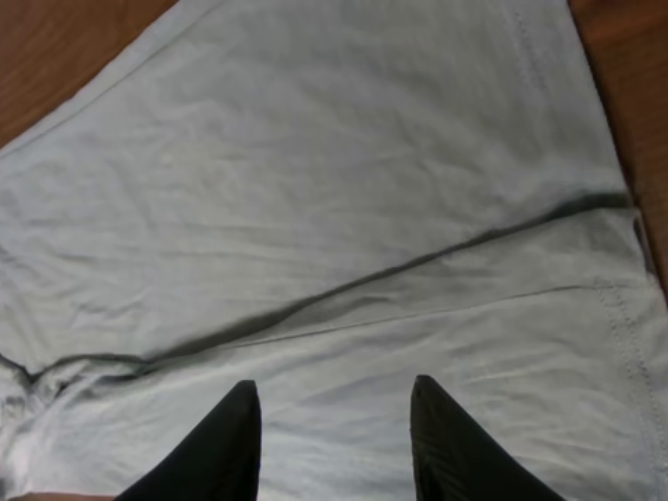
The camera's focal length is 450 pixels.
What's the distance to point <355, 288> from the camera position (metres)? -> About 0.238 m.
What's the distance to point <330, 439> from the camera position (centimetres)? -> About 29.3 cm.
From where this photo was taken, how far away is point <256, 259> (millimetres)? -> About 257 mm.
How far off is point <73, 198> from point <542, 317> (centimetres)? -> About 29.1 cm.
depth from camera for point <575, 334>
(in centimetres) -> About 20.1 cm.
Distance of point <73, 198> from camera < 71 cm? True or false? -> True.
